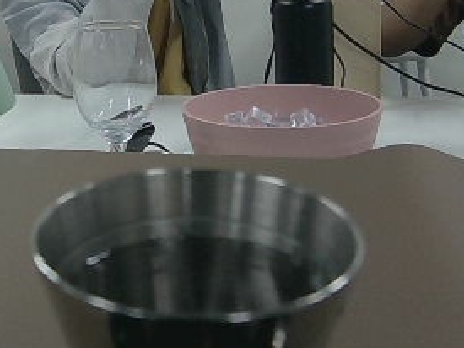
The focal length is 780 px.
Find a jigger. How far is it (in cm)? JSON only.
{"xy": [162, 321], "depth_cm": 16.3}
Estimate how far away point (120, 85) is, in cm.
68.9
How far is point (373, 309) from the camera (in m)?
0.349
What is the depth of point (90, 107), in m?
0.693
